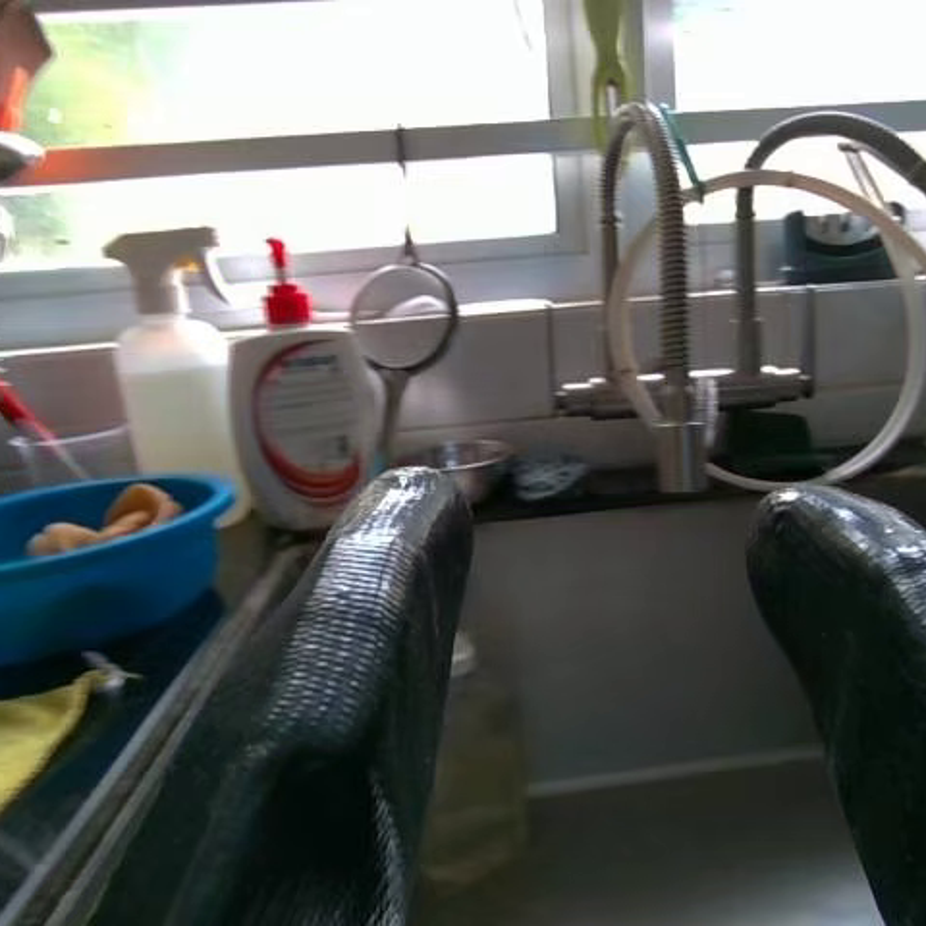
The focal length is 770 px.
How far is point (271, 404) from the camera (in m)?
0.500
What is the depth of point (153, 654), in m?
0.350
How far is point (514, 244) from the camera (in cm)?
65.3
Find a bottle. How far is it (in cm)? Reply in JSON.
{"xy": [303, 390], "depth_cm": 50.4}
